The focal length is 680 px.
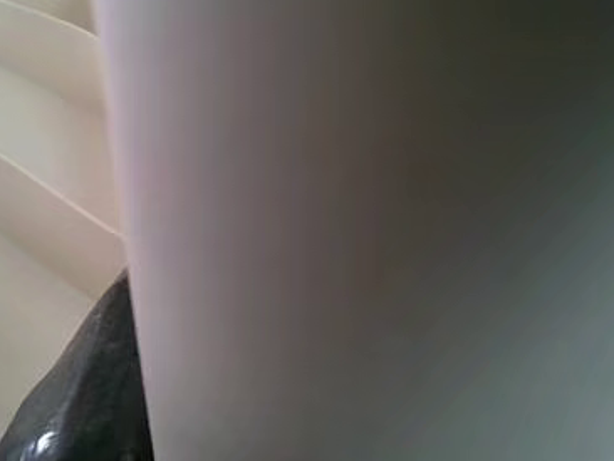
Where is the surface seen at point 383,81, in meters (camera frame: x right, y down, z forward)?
(0.005, -0.009, 0.042)

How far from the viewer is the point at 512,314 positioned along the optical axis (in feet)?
0.169

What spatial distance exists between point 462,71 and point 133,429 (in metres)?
0.041

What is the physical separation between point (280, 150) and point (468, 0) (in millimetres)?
15

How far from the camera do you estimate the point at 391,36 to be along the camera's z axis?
1.61 inches

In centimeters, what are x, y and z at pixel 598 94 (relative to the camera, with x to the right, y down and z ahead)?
(1.8, -0.9, 4.3)

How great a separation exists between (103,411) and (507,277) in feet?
0.119

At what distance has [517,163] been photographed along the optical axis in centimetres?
4.5

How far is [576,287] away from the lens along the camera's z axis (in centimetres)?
5.1

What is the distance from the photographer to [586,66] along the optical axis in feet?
0.137

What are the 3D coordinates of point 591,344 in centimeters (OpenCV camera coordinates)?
(2.2, 0.9, 5.4)

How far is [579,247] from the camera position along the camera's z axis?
4.9cm

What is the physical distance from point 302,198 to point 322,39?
11 mm

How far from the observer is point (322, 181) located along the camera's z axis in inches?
1.83

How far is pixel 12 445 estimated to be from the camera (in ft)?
0.197

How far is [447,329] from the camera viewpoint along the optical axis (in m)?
0.052
